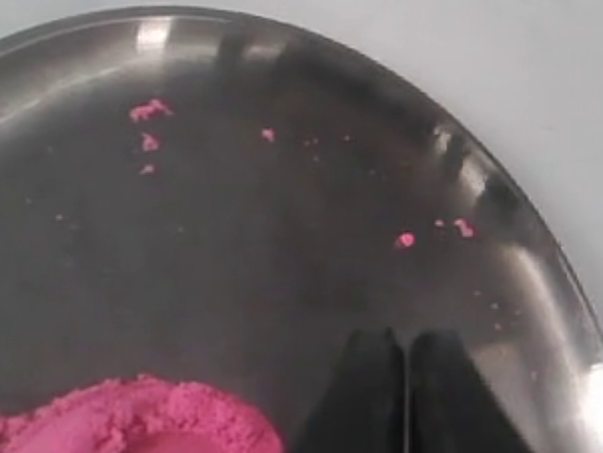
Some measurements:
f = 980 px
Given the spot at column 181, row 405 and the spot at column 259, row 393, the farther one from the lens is the spot at column 259, row 393.
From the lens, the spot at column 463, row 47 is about 0.370 m away.
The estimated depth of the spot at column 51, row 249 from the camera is 0.258 m.
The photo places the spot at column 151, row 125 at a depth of 0.283 m.
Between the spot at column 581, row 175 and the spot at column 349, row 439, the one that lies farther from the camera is the spot at column 581, row 175.
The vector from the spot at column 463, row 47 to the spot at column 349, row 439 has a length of 0.298 m.
